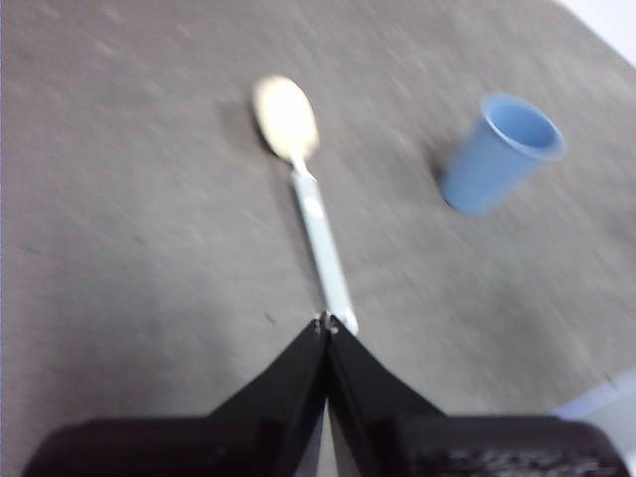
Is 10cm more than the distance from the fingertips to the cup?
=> Nope
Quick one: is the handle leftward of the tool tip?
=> Yep
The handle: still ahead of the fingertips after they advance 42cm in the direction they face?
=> Nope
